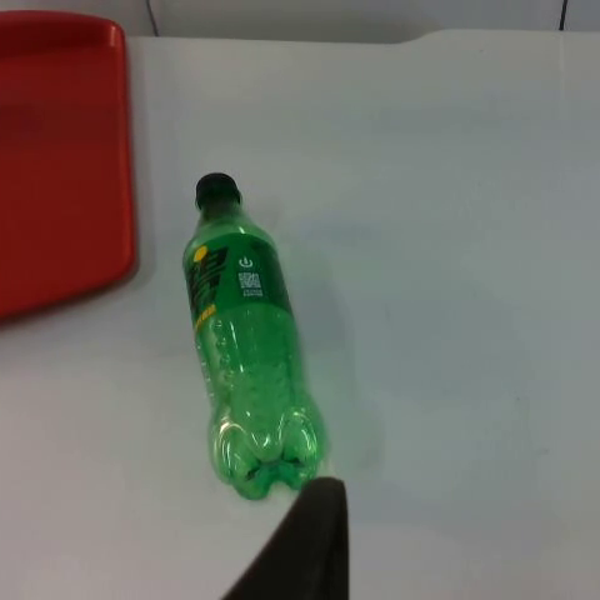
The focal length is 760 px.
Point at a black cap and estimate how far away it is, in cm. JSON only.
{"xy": [215, 186], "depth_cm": 53.2}
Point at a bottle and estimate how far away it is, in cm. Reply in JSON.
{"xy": [265, 428], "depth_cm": 40.0}
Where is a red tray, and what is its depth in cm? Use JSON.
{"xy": [58, 206], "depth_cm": 58.2}
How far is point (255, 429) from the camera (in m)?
0.40
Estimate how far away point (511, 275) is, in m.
0.53
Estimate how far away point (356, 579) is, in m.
0.40
